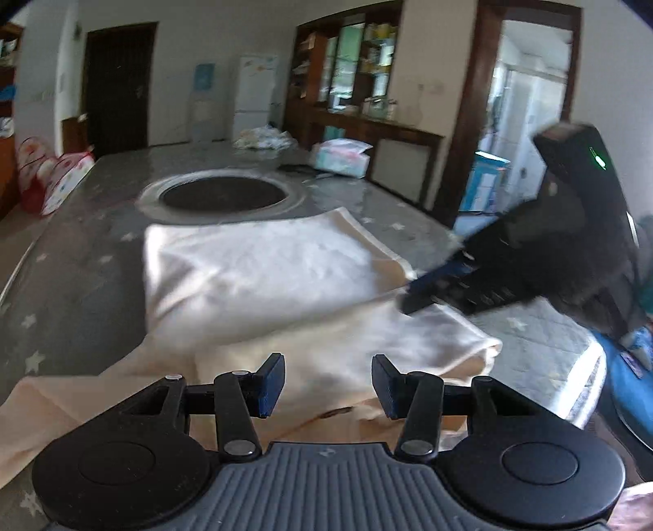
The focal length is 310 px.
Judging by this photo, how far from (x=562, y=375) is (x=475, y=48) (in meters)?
2.327

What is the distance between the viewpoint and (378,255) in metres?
0.366

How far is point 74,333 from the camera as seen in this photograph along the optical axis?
189 mm

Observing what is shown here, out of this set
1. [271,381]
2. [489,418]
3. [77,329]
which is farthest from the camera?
[77,329]

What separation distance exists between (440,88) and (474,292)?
2.404 metres

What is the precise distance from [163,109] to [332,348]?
448.7cm

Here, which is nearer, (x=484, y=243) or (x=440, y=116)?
(x=484, y=243)

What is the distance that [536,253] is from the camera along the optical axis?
154 millimetres

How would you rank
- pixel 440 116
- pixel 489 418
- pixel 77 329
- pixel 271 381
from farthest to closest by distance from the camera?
pixel 440 116 > pixel 77 329 > pixel 271 381 > pixel 489 418

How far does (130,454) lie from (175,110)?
4.555m

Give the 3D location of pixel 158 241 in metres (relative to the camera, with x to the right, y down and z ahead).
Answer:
(-0.196, -0.052, 0.306)

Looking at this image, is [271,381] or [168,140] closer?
[271,381]

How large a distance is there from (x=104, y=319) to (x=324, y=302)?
20.3 cm

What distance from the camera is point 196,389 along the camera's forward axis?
90 mm

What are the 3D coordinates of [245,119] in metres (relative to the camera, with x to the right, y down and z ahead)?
(-1.106, -2.212, 3.482)

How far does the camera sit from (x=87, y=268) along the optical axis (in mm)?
263

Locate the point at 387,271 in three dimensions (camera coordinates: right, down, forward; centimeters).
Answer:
(6.5, -1.7, 33.3)

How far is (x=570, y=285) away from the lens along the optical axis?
146mm

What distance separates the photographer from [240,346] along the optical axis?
19.2cm

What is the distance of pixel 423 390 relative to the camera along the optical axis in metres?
0.086

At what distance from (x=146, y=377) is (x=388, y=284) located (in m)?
0.242

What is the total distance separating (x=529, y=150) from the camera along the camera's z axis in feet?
10.014

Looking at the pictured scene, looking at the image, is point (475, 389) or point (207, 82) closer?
point (475, 389)
